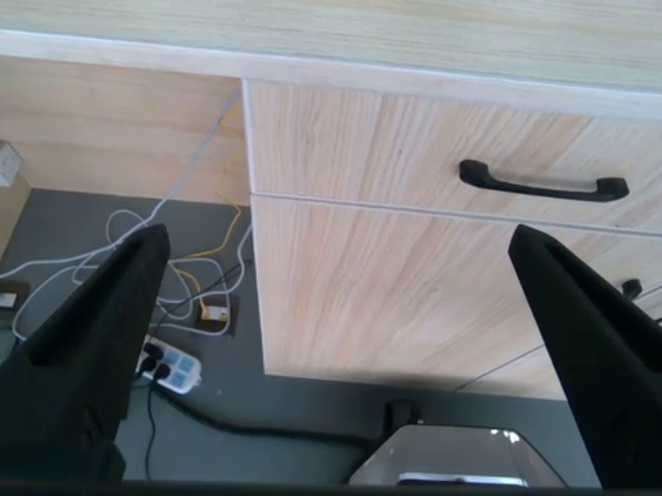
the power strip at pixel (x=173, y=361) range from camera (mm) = 988
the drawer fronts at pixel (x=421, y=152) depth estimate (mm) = 331
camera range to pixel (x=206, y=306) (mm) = 1062
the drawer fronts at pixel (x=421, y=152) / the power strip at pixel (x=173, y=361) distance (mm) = 839
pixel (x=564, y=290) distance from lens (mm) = 107
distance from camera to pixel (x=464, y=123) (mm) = 304
